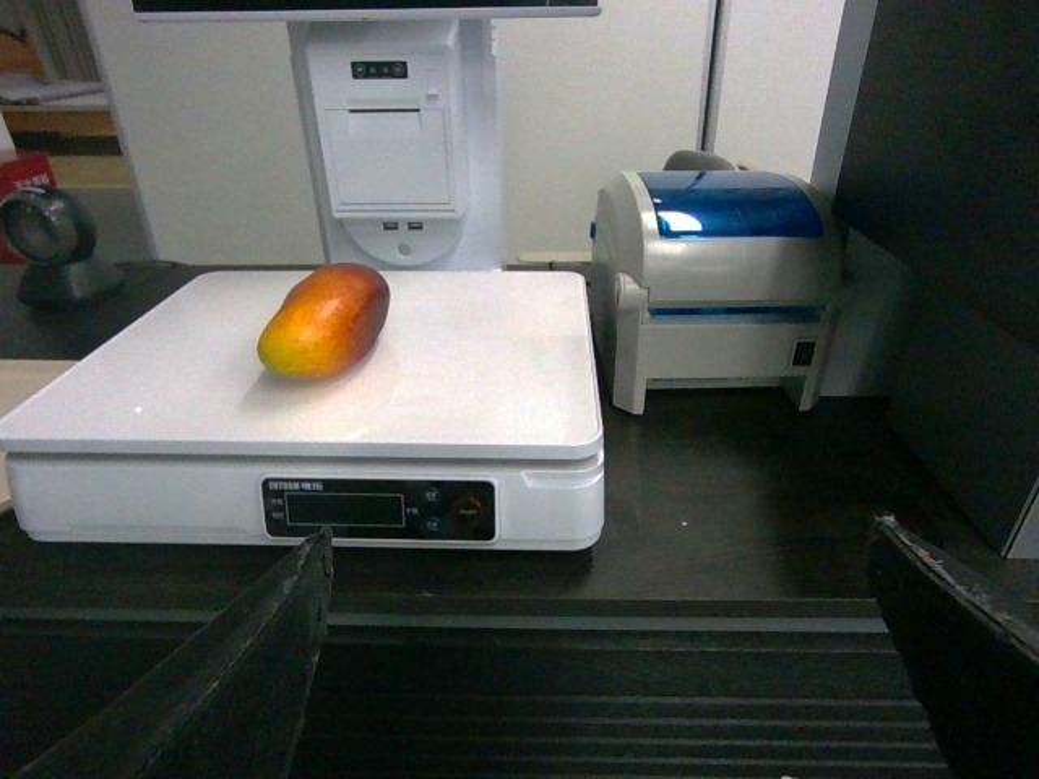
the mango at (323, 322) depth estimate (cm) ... 39.6
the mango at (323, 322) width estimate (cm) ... 6.1
